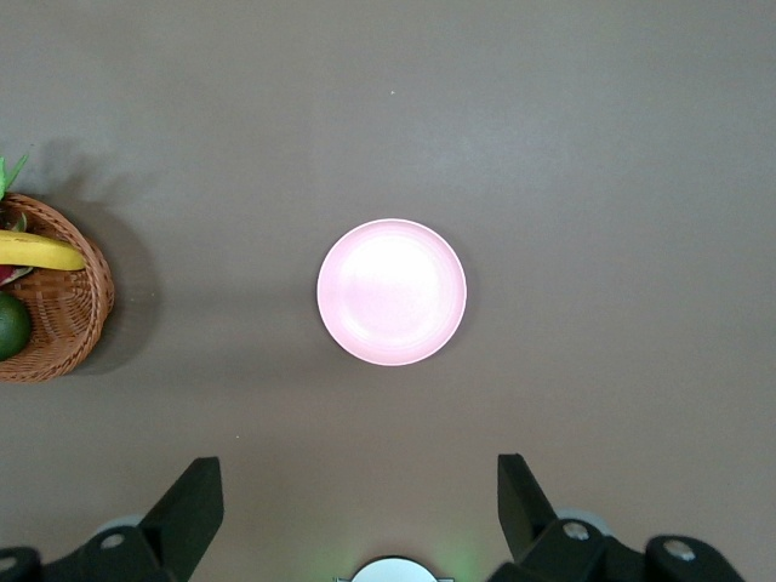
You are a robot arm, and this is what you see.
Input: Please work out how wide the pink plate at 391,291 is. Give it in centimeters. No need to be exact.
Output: around 20 cm
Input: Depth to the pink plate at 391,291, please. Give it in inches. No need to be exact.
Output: around 25 in
